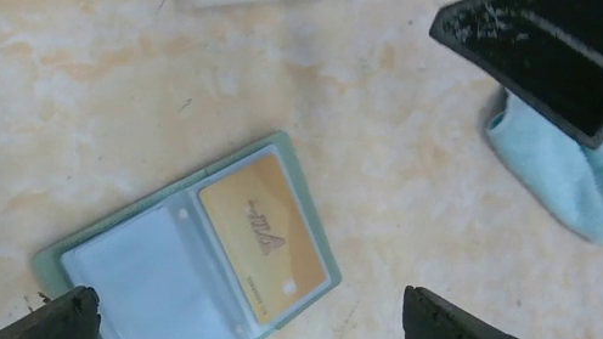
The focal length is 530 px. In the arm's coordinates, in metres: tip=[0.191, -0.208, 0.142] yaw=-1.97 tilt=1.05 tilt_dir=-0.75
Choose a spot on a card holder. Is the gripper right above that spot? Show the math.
Card holder: at (207, 264)
Spot straight below the gripper: (118, 291)
Error right in the image ≈ 0.049 m
Error up in the image ≈ 0.014 m
Image right, in the arm's axes = (cos(yaw), sin(yaw)) = (cos(-1.97), sin(-1.97)) = (-0.389, -0.921)
Image up, in the arm's axes = (-sin(yaw), cos(yaw)) = (0.921, -0.389)
Move = error right * image right + error up * image up = 0.049 * (-0.389, -0.921) + 0.014 * (0.921, -0.389) = (-0.006, -0.051) m
Goal = tip + move = (0.191, -0.208) + (-0.006, -0.051) = (0.185, -0.259) m
Length of the move = sqrt((-0.006)^2 + (-0.051)^2) = 0.051 m
Lined up (within 0.02 m)? 0.051 >= 0.02, so no
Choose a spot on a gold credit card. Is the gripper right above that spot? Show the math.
Gold credit card: at (249, 202)
Spot straight below the gripper: (118, 291)
Error right in the image ≈ 0.074 m
Error up in the image ≈ 0.049 m
Image right, in the arm's axes = (cos(yaw), sin(yaw)) = (cos(-1.97), sin(-1.97)) = (-0.389, -0.921)
Image up, in the arm's axes = (-sin(yaw), cos(yaw)) = (0.921, -0.389)
Move = error right * image right + error up * image up = 0.074 * (-0.389, -0.921) + 0.049 * (0.921, -0.389) = (0.016, -0.087) m
Goal = tip + move = (0.191, -0.208) + (0.016, -0.087) = (0.207, -0.295) m
Length of the move = sqrt(0.016^2 + (-0.087)^2) = 0.088 m
Lined up (within 0.02 m)? 0.088 >= 0.02, so no
